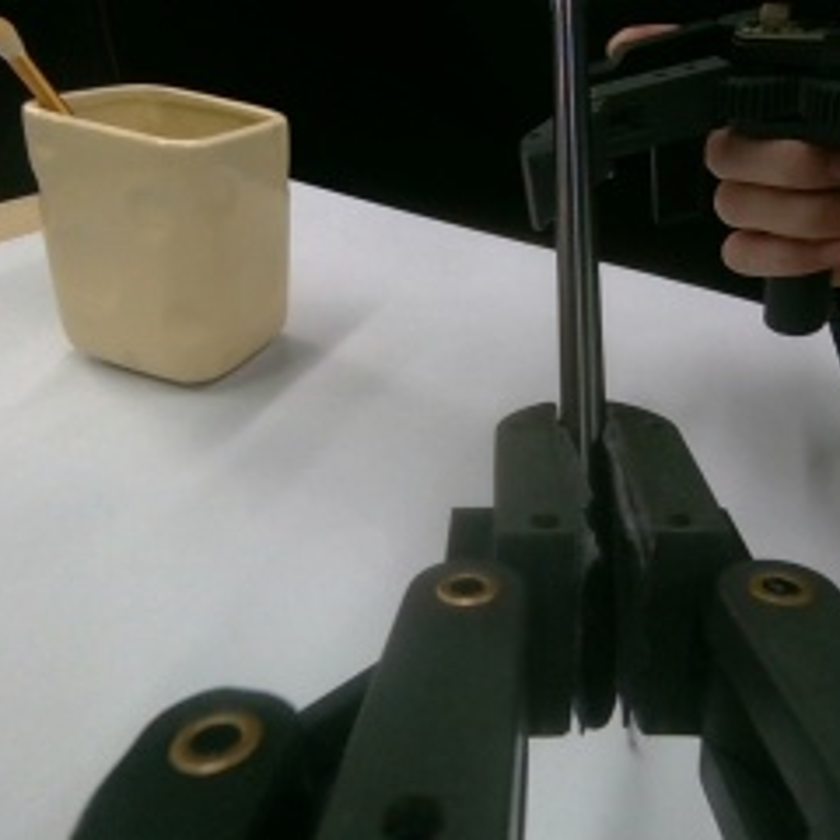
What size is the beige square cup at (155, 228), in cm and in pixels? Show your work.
Physical size ~ 13.6 cm
Endpoints: (155, 85), (155, 376)
Apparent size = 376 - 85 = 291 px
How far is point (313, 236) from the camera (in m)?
0.52
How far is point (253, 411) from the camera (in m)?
0.34
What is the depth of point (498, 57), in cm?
76.6
